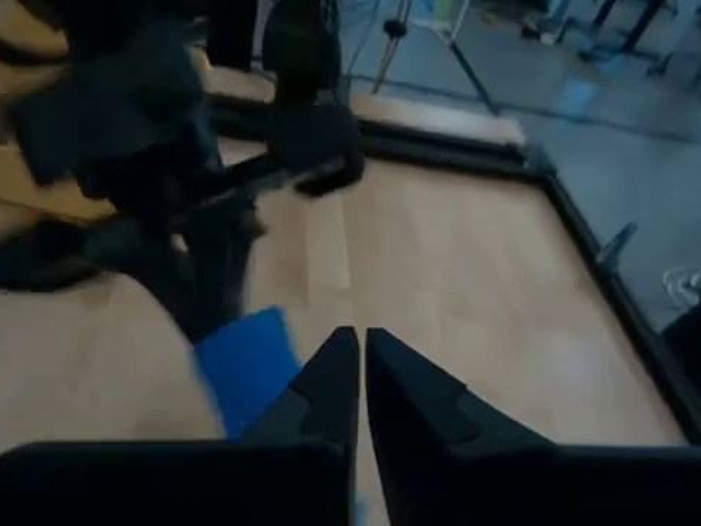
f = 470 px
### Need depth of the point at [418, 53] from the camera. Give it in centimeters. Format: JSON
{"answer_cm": 311.0}

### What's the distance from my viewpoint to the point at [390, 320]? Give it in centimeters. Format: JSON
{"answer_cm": 45.1}

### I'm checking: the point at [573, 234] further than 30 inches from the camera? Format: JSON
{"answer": false}

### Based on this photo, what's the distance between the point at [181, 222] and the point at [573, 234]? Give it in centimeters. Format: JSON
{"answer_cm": 54.4}

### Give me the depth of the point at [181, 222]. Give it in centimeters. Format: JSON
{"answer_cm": 20.7}

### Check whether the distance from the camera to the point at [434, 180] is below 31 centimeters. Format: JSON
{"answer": false}

